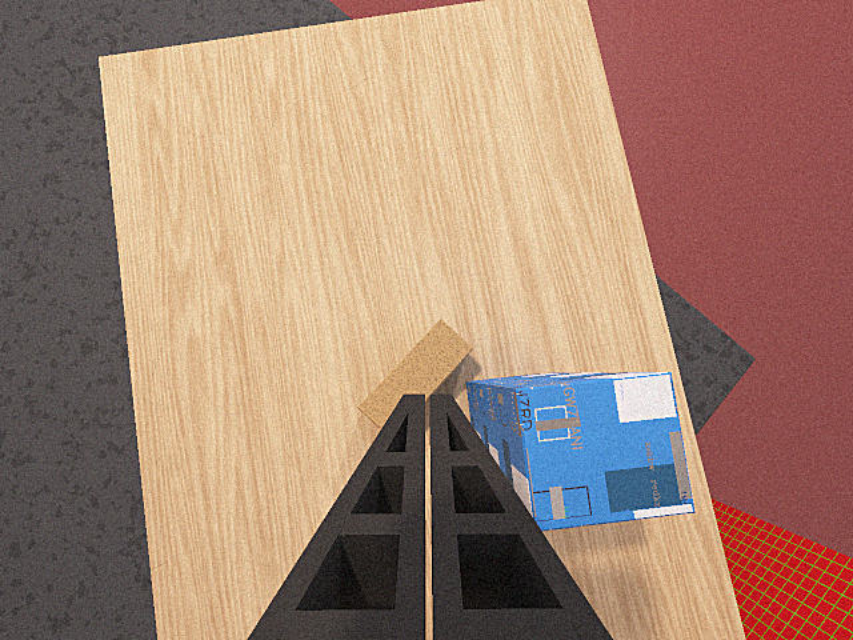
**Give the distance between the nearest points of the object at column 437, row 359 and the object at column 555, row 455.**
0.013 metres

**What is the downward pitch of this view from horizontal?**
83 degrees

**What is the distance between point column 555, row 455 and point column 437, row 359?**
0.127 metres

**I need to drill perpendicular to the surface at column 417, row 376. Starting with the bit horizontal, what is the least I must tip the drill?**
90 degrees

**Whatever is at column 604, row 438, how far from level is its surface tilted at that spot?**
0 degrees

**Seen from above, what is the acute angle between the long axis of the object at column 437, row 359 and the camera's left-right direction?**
47 degrees

